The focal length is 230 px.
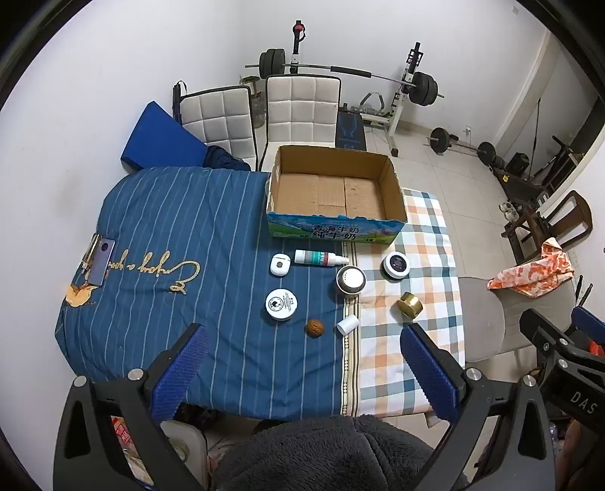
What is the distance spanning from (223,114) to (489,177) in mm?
2768

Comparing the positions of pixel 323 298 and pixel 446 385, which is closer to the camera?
pixel 446 385

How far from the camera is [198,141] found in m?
0.94

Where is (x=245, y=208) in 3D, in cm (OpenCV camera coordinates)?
(-16.3, -13.4, 62.6)

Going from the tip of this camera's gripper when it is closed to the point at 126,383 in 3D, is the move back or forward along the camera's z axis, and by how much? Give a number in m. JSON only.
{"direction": "back", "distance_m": 0.072}

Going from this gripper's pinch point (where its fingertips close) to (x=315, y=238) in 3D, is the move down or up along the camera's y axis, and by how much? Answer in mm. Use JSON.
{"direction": "up", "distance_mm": 79}

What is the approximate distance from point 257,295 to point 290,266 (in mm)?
105

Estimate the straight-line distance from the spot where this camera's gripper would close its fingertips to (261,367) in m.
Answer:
0.38

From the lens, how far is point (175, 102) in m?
0.80

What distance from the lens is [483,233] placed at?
5.047 ft

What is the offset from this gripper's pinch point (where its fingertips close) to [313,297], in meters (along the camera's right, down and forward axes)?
(0.021, 0.059, 0.395)

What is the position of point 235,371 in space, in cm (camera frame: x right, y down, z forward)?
(-14.7, 24.3, 43.4)

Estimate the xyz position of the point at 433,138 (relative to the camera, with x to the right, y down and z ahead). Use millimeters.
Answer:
(1333, -1219, 1904)

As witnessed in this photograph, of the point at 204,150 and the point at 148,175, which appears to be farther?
the point at 204,150

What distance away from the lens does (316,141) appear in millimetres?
1226

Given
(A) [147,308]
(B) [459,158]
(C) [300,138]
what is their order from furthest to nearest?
(B) [459,158]
(C) [300,138]
(A) [147,308]

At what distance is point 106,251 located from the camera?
0.52 meters

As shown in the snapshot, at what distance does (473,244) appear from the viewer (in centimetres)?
147.5

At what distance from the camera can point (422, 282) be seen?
1.814 ft

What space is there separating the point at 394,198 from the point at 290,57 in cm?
172.4

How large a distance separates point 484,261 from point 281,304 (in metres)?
1.73

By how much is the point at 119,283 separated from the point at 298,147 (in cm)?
63.7

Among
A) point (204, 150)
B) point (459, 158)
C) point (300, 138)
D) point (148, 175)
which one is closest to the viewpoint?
point (148, 175)

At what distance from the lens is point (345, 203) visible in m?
0.65

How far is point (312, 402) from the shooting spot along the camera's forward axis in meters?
0.41

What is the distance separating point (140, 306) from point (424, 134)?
2.83 m

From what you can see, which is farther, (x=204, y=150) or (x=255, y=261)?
(x=204, y=150)
